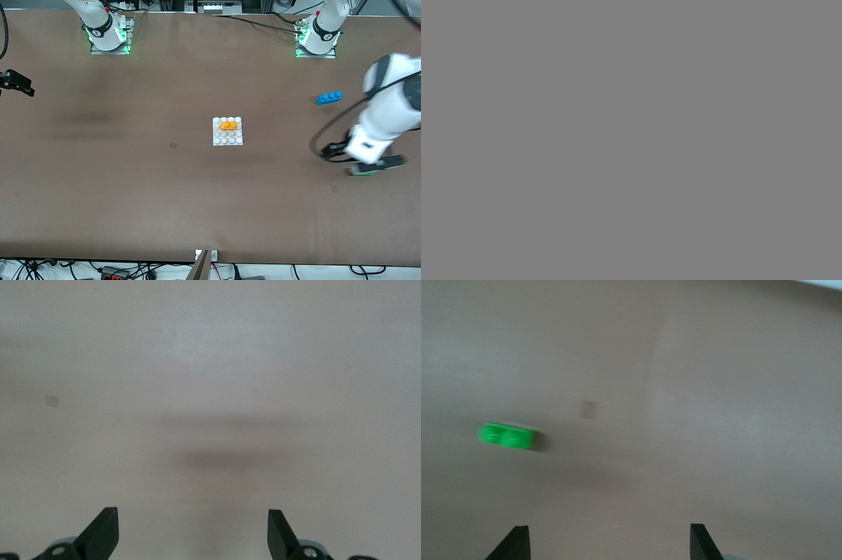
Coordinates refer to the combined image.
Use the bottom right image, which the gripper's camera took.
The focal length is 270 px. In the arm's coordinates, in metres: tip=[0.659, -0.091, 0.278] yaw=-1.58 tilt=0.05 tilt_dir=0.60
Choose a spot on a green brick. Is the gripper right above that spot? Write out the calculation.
Green brick: at (508, 436)
Spot straight below the gripper: (627, 456)
Offset right in the image ≈ -0.178 m
Offset up in the image ≈ 0.039 m
Image right, in the arm's axes = (cos(yaw), sin(yaw)) = (cos(-1.58), sin(-1.58)) = (-0.009, -1.000)
Image up, in the arm's axes = (-sin(yaw), cos(yaw)) = (1.000, -0.009)
Move = offset right · image right + offset up · image up = -0.178 · (-0.009, -1.000) + 0.039 · (1.000, -0.009) = (0.041, 0.178) m
New position = tip + move = (0.659, -0.091) + (0.041, 0.178) = (0.700, 0.087) m
Length of the move = √(0.041² + 0.178²) = 0.183 m
Lined up (within 0.02 m)? 0.183 ≥ 0.02, so no
